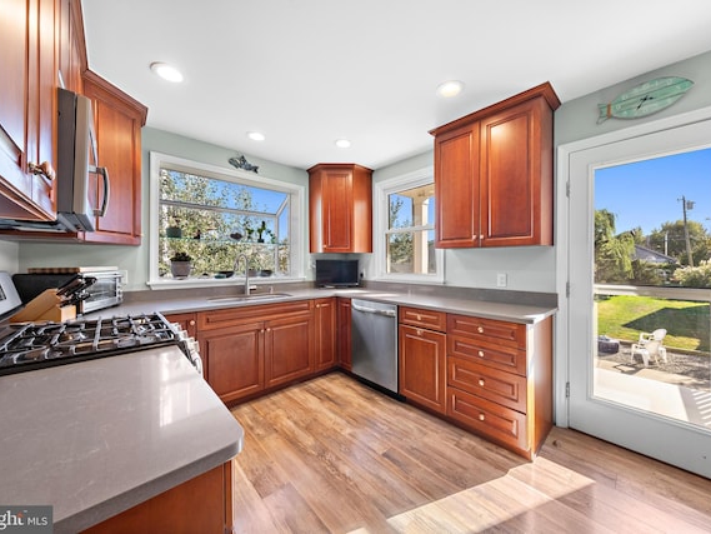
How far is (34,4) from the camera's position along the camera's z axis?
766 millimetres

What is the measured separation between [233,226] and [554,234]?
3.05 meters

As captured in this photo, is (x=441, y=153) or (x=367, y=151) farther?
(x=367, y=151)

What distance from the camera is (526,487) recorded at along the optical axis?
62.8 inches

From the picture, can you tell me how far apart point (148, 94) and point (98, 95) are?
280mm

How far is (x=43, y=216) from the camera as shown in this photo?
0.88 meters

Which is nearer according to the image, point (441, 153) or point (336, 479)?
point (336, 479)

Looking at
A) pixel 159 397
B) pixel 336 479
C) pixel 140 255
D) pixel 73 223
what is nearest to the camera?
pixel 159 397

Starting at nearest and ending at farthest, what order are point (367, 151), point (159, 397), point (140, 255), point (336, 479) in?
point (159, 397) → point (336, 479) → point (140, 255) → point (367, 151)

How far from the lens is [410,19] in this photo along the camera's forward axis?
57.0 inches

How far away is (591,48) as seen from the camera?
160 centimetres

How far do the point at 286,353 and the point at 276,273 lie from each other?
112 cm

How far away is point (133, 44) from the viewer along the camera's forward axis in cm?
165

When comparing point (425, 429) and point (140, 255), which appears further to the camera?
point (140, 255)

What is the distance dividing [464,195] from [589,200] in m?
0.85

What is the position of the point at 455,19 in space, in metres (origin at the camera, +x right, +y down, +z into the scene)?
(0.50, -1.22, 1.44)

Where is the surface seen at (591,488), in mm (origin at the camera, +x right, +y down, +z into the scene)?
(1287, 1202, 1561)

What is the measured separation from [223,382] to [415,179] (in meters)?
2.70

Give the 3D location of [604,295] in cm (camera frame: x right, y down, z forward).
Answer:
(173, 20, 199)

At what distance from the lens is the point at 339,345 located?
3.26 meters

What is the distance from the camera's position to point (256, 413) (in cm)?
243

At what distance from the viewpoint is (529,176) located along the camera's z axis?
80.5 inches

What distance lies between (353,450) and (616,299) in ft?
6.69
